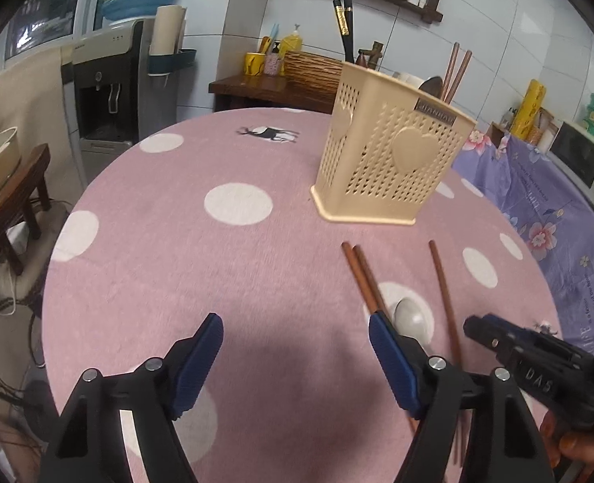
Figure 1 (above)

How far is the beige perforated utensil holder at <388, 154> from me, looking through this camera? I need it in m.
0.203 m

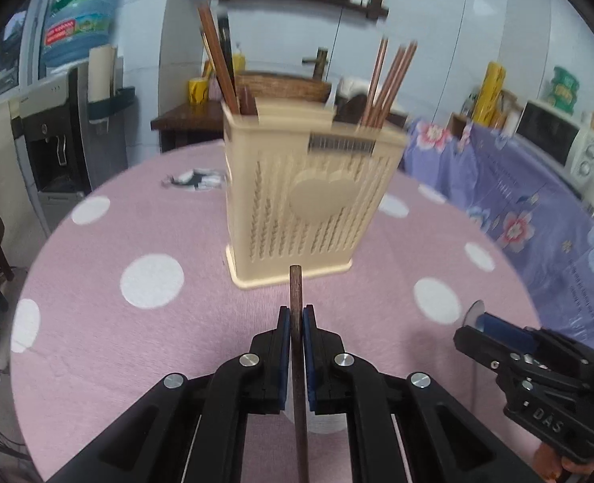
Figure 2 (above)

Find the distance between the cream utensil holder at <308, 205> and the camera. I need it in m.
0.184 m

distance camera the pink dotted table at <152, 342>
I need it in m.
0.167 m

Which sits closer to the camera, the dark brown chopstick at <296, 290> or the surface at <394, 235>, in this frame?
the dark brown chopstick at <296, 290>

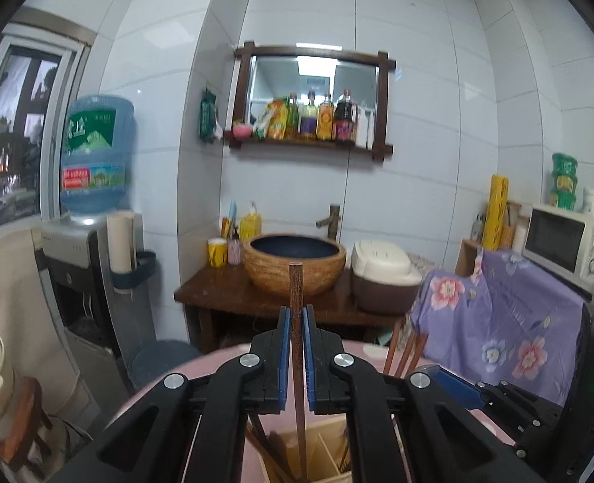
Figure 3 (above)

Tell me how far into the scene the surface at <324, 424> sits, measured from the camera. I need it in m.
0.207 m

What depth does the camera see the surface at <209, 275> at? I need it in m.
0.928 m

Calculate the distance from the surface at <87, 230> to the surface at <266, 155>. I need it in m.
0.824 m

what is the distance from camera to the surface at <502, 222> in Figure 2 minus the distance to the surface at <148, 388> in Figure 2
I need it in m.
0.514 m

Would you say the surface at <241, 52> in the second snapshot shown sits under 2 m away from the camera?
yes

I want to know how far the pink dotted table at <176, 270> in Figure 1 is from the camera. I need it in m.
0.175 m

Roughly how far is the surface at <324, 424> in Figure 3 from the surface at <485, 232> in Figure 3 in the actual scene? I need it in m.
1.160 m

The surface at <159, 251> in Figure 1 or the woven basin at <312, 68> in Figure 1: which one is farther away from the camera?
the woven basin at <312, 68> in Figure 1

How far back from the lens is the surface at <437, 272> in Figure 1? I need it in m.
0.238 m

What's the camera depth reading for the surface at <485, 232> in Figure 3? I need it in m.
0.925 m

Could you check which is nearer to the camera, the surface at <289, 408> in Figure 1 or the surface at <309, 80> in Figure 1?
the surface at <289, 408> in Figure 1

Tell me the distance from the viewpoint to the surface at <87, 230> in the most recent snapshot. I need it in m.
0.502 m

